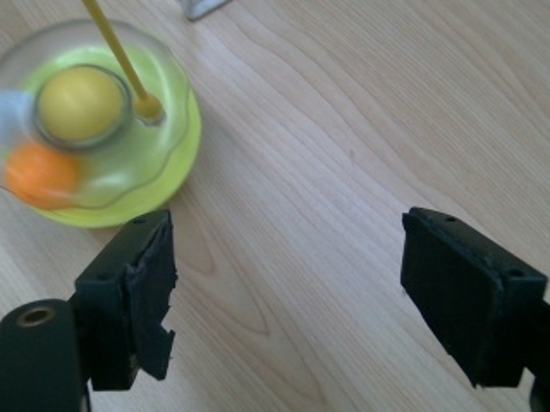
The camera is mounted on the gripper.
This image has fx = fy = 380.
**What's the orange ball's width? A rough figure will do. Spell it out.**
One inch

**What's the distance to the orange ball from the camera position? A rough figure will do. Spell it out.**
Six inches

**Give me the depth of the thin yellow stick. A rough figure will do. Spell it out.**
Six inches

